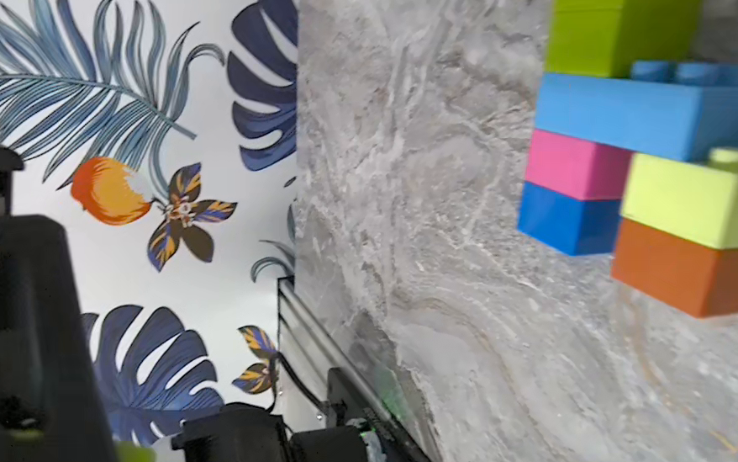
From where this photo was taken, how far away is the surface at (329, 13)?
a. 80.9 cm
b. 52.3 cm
b
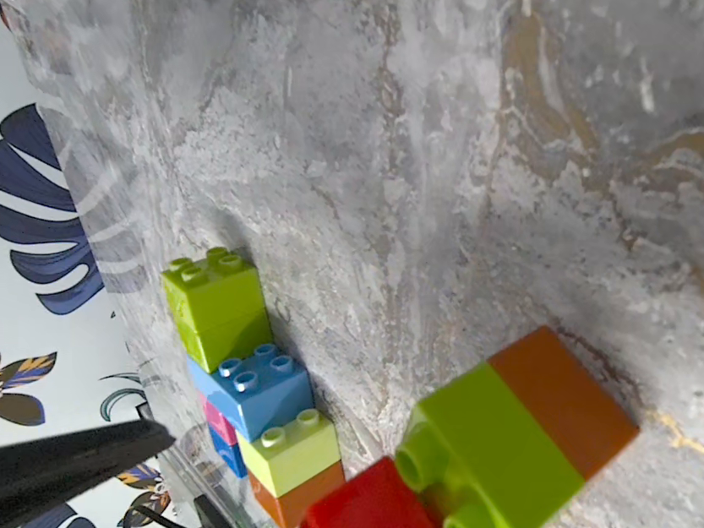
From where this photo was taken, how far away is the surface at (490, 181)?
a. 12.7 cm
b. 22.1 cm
a
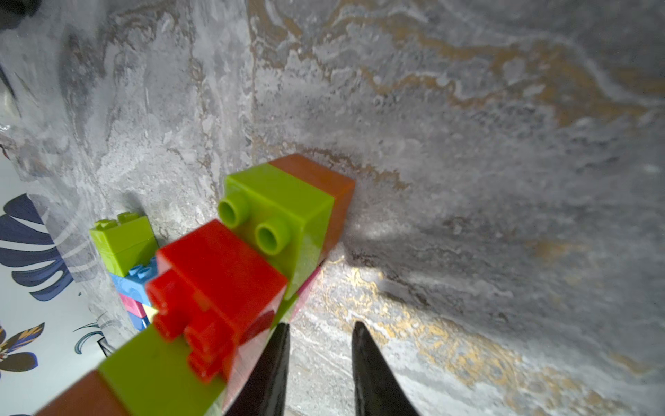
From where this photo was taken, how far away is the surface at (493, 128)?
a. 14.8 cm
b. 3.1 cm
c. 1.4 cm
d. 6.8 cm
d
